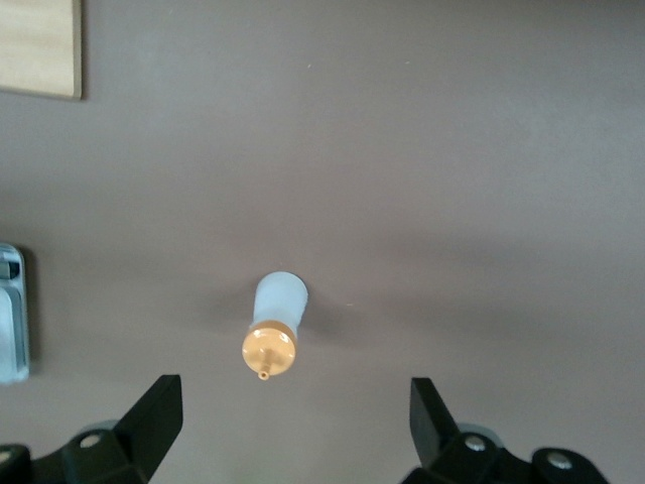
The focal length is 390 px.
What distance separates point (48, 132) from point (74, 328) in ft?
0.901

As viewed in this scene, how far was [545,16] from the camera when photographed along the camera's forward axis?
0.450m

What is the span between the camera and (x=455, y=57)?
0.463 m

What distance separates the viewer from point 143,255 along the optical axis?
534 mm

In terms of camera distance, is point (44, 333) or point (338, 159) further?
point (44, 333)

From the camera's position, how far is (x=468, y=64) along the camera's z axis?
465 millimetres

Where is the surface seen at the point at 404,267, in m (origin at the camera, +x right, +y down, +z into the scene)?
(0.108, 0.032, 0.528)

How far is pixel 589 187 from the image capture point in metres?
0.495

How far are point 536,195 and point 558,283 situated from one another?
129 millimetres

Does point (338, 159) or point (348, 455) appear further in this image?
point (348, 455)

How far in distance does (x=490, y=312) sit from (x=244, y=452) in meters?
0.431

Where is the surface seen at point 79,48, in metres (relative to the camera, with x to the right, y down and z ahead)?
(-0.295, -0.234, 0.463)

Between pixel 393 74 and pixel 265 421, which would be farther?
pixel 265 421

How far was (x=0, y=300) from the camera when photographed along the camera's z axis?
518mm

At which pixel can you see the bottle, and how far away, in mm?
[274,325], 395 mm

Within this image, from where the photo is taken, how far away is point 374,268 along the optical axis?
52.9 centimetres

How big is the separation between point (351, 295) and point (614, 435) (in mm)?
456

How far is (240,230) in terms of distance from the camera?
0.521 m
